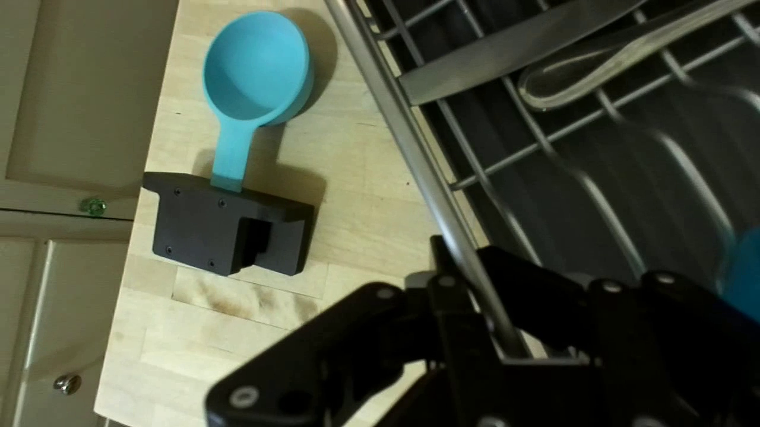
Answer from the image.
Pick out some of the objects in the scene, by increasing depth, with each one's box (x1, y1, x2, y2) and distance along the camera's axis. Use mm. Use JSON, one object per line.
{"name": "metal knife", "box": [518, 0, 756, 110], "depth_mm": 210}
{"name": "metal knife", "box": [398, 0, 646, 105], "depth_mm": 218}
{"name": "blue plastic object", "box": [202, 11, 314, 192], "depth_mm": 281}
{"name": "white cabinet", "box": [0, 0, 177, 219], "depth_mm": 627}
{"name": "white cabinet", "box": [0, 211, 131, 427], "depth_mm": 660}

